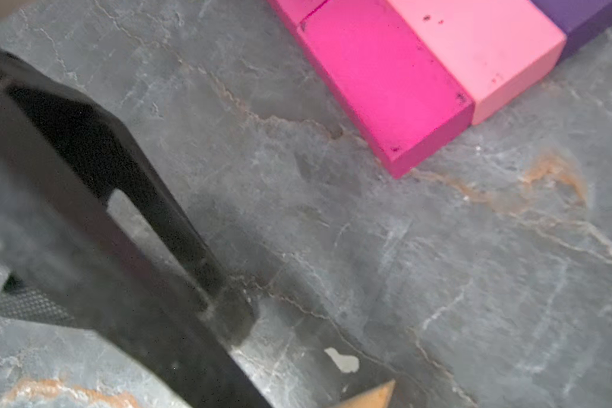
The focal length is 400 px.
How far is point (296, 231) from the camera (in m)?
0.14
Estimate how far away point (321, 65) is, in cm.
13.6
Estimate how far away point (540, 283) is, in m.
0.12
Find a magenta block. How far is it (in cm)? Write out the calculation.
Pixel: (406, 104)
Edge pixels: (326, 2), (439, 148)
Span in pixels = √((439 - 326)² + (148 - 2)²) = 185 px
True span ≈ 6.2 cm
Depth = focal length × true span / span in pixels = 400 × 6.2 / 185 = 13.4 cm
